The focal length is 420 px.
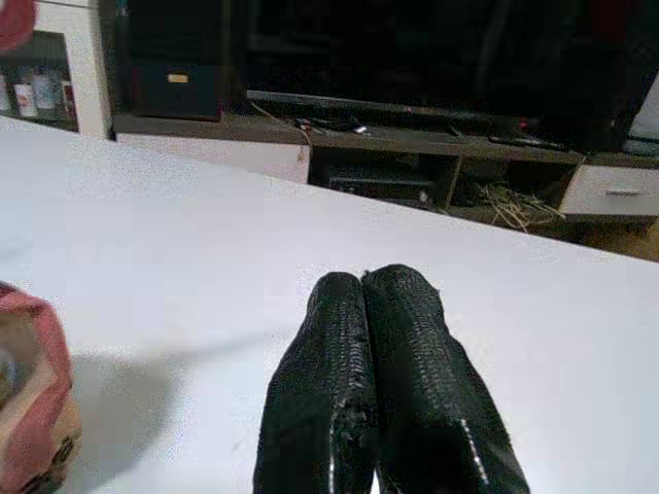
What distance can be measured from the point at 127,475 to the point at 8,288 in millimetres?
95

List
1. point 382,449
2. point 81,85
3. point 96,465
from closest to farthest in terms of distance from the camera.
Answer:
point 382,449 < point 96,465 < point 81,85

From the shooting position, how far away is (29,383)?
16.6 centimetres

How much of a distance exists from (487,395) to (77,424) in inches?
7.91

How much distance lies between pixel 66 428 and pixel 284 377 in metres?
0.164

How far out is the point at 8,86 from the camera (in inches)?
42.98

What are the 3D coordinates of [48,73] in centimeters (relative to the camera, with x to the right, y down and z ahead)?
(-75.0, -45.1, 110.0)

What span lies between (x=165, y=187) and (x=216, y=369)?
299 mm

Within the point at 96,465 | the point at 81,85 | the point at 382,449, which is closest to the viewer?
the point at 382,449

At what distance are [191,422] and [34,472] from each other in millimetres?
66

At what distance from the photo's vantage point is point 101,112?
1093 millimetres

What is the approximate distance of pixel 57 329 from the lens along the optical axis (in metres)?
0.172

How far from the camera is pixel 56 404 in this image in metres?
0.162

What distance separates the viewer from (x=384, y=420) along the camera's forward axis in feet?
0.204

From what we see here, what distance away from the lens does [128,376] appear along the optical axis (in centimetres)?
22.8

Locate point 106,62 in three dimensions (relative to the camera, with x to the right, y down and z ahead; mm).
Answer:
(-587, -475, 1085)

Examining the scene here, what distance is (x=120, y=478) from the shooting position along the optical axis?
0.179 meters

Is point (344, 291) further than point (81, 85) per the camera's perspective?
No

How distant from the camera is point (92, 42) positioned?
101.2 cm

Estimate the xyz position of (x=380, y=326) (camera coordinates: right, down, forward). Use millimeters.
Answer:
(10, 16, 75)

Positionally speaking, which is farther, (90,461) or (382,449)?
(90,461)

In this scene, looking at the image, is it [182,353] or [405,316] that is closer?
[405,316]
